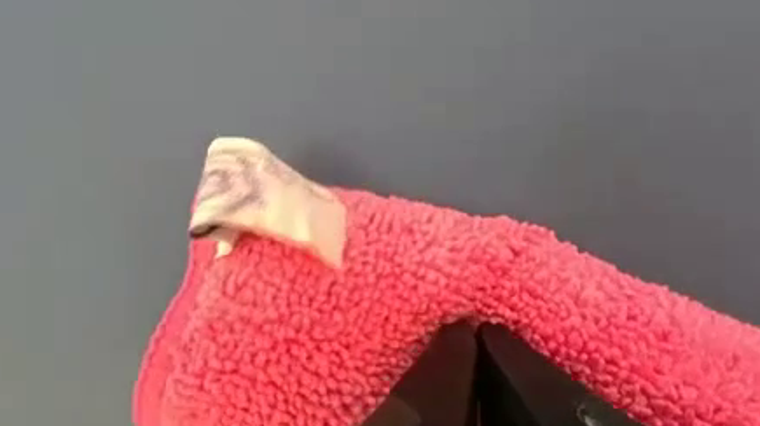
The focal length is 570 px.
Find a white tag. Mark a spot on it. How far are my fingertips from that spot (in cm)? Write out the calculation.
Where the fingertips would meet: pixel (475, 351), depth ≈ 11.0 cm
White tag: pixel (264, 201), depth ≈ 10.0 cm
Forward = object depth - fingertip depth = 10.0 - 11.0 = -1.0 cm
Right of the fingertips ≈ -3.8 cm
Down from the fingertips ≈ -2.8 cm
Distance = sqrt(forward^2 + right^2 + down^2) = sqrt((-1.0)^2 + (-3.8)^2 + (-2.8)^2) = 4.8 cm
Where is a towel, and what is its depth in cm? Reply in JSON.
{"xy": [315, 353], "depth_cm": 10.1}
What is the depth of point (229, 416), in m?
0.101
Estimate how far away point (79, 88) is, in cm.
12.5
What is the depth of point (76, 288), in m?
0.134
